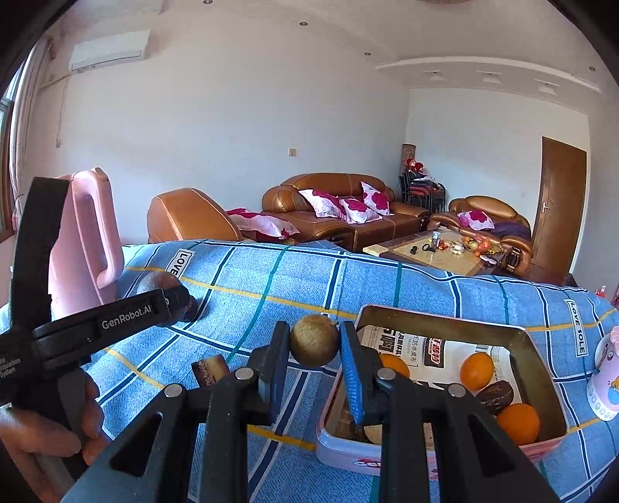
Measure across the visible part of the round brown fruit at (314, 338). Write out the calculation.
Actual size ≈ 2.8 cm
Endpoints: (314, 314), (314, 368)
Apparent size = 368 - 314 = 54 px
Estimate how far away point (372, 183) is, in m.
3.140
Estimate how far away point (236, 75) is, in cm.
177.2
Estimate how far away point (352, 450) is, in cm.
10.3
